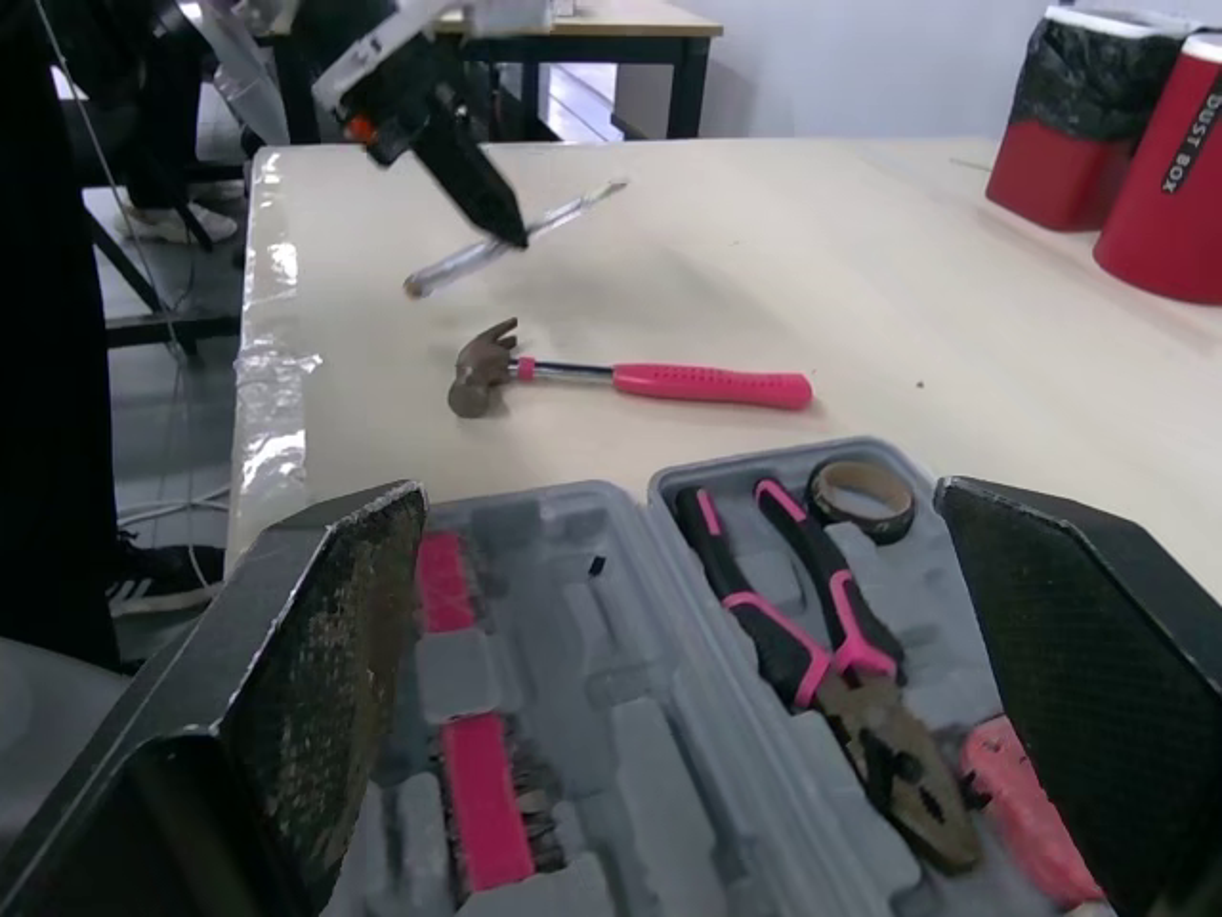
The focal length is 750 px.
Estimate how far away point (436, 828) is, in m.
0.19
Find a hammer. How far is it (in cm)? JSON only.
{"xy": [485, 363], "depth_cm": 35.9}
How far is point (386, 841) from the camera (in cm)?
18.6
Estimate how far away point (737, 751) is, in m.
0.21
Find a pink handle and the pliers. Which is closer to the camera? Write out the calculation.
Pink handle: at (655, 381), depth ≈ 37.1 cm
Pliers: at (846, 682), depth ≈ 23.7 cm
Depths: 23.7 < 37.1
Closer: pliers
